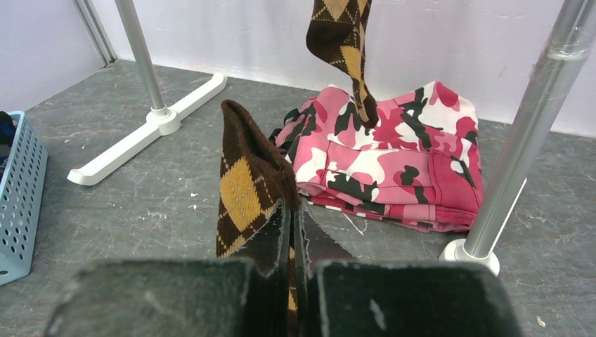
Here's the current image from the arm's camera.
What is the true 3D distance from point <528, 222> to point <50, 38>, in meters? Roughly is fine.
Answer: 1.05 metres
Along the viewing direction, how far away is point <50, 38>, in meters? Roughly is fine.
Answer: 0.74 metres
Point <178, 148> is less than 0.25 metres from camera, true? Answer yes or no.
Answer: no
